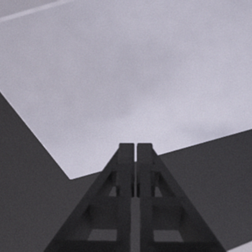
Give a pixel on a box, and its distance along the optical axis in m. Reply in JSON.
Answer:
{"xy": [131, 69], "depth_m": 0.109}

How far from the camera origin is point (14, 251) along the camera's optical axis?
0.306m

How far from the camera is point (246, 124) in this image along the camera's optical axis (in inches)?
6.13

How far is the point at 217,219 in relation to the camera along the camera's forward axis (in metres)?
0.363

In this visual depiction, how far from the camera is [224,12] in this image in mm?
98

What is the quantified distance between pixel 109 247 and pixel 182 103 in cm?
7.7

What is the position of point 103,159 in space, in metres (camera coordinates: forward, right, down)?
(0.154, -0.012, 0.017)

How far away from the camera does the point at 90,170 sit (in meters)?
0.160

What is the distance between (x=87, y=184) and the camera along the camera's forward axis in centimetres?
22.3

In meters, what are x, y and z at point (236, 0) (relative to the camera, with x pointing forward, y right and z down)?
(0.095, 0.036, -0.041)

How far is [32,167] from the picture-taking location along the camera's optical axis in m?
0.189

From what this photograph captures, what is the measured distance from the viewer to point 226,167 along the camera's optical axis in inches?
9.85
